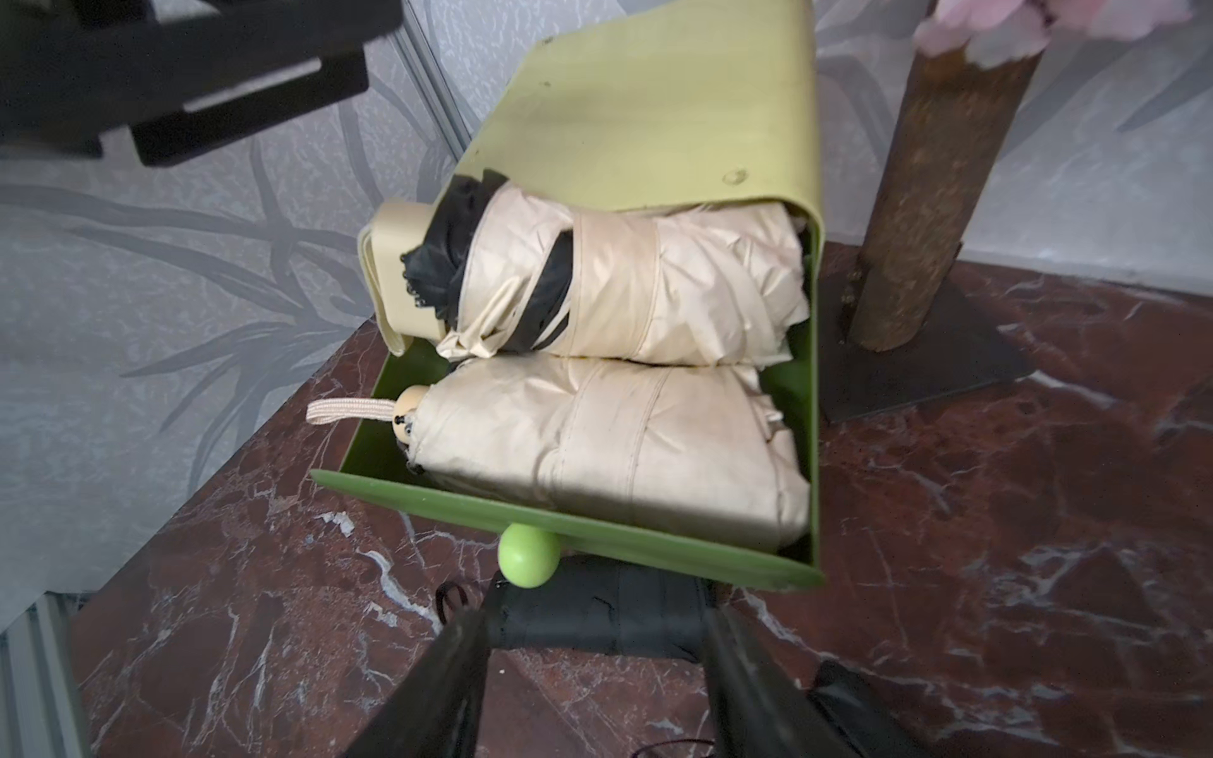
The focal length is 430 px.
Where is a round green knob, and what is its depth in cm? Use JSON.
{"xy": [528, 551], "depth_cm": 15.5}
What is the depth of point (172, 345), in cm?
49.6
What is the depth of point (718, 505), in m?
0.14
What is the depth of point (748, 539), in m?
0.14
